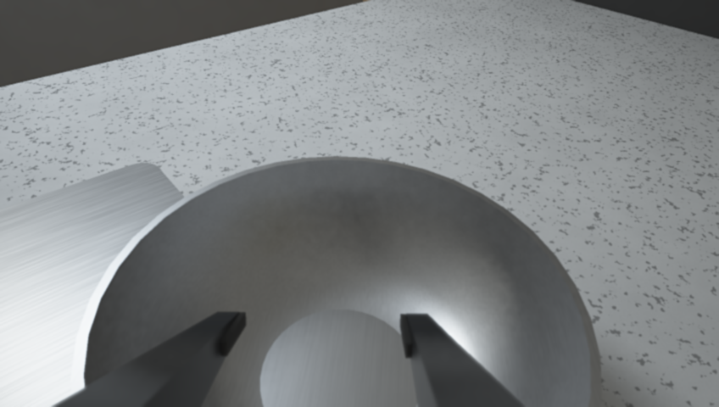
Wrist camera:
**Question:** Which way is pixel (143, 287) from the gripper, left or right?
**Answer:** Relative to the end effector, pixel (143, 287) falls on the left.

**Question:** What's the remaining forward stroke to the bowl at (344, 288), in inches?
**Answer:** The approach-axis offset between the TCP and the bowl at (344, 288) is 3.3 inches.

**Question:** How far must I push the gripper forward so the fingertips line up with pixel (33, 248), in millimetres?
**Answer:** The gripper's remaining advance to be level with pixel (33, 248) is 102 millimetres.

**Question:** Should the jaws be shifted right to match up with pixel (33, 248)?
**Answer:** no

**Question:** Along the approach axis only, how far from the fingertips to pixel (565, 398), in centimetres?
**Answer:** Along the tool axis, pixel (565, 398) sits beyond the tool tip by 0.6 centimetres.

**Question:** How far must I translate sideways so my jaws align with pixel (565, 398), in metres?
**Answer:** To line the gripper up with pixel (565, 398), it needs to move 0.074 metres right.

